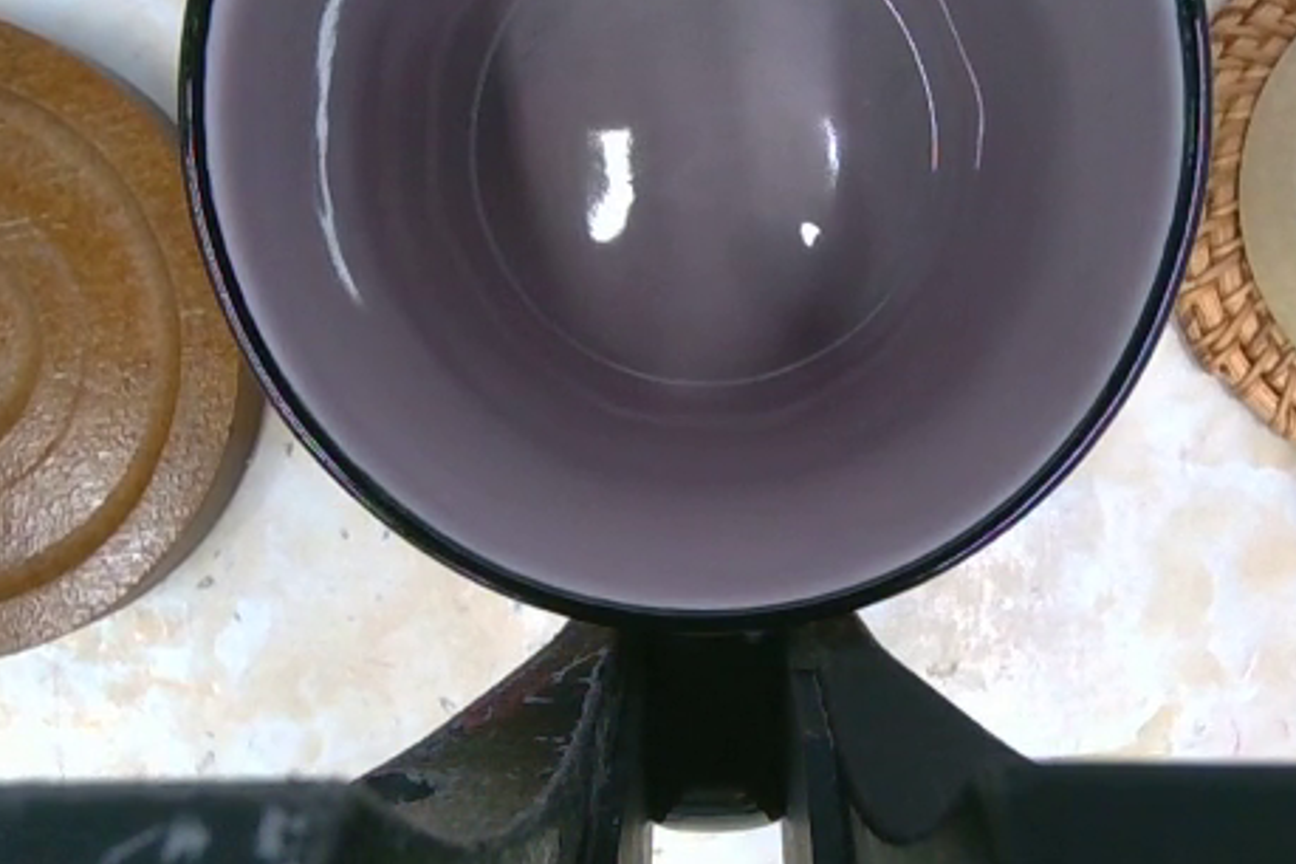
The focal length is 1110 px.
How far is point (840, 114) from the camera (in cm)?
12.8
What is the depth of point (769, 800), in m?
0.118
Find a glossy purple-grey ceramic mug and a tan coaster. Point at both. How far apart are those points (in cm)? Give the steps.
Glossy purple-grey ceramic mug: at (690, 120), depth: about 12.8 cm
Tan coaster: at (57, 410), depth: about 18.3 cm
Offset in the image plane: about 11.4 cm
Depth offset = 18.3 - 12.8 = 5.5 cm
Total distance = sqrt(offset in the image plane^2 + depth offset^2) = sqrt(11.4^2 + 5.5^2) = 12.7 cm
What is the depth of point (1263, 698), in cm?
20.9
